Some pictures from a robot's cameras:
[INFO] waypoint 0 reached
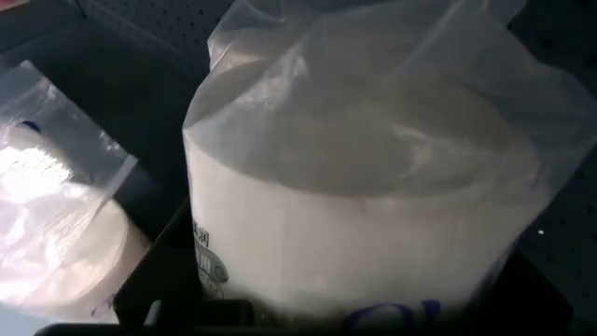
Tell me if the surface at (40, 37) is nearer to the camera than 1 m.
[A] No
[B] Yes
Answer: B
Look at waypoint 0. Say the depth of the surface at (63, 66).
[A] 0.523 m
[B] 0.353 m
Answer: A
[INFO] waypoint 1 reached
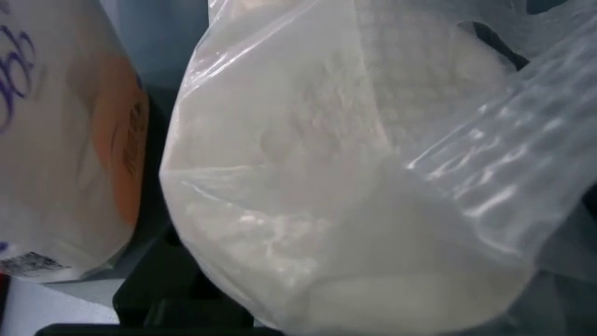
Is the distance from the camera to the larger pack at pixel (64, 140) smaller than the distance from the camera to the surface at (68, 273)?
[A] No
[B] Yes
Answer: B
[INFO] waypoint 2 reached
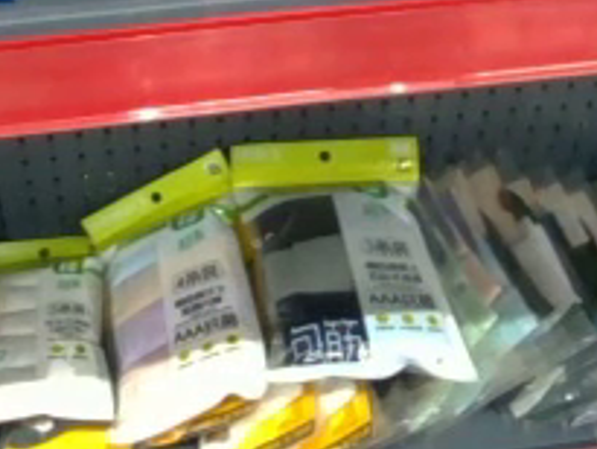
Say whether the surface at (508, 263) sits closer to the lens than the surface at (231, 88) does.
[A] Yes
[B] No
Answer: B
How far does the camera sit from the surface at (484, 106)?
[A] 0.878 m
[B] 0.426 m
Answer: A
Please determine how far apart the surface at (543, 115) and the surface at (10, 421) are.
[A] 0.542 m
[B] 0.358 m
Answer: A
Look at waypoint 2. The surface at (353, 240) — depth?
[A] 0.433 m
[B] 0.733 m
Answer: B
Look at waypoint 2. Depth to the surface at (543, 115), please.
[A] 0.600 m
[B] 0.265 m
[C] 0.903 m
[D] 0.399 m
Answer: C
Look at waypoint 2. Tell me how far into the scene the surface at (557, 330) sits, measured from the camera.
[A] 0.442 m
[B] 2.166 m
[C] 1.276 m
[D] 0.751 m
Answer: D
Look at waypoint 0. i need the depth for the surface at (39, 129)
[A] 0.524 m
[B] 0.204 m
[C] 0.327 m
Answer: B
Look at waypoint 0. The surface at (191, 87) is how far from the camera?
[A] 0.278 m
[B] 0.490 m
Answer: B
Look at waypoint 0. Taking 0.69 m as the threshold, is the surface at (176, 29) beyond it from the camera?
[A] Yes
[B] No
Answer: B
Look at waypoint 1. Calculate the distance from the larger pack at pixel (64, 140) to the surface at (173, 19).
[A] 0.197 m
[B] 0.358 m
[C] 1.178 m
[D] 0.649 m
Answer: A
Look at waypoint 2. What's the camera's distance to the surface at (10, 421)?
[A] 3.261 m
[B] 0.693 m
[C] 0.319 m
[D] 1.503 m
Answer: B
